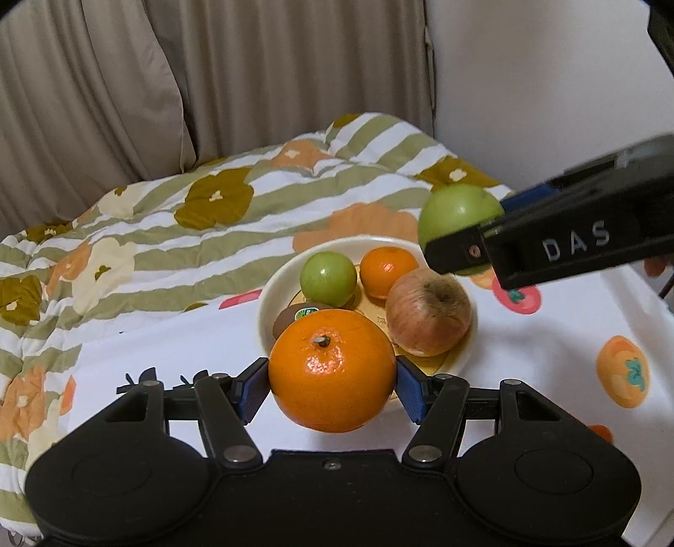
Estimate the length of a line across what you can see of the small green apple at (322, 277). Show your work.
Physical size ≈ 5.4 cm
Endpoints: (300, 273), (356, 283)
Size in pixels = √((356 − 300)² + (283 − 273)²) = 57 px
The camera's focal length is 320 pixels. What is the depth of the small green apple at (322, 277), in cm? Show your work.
Depth = focal length × physical size / size in pixels = 320 × 5.4 / 57 = 30.3 cm
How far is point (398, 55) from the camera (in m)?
1.036
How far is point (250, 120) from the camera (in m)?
1.095
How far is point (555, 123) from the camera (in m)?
0.643
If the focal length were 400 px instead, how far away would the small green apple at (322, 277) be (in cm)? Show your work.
Depth = focal length × physical size / size in pixels = 400 × 5.4 / 57 = 37.9 cm
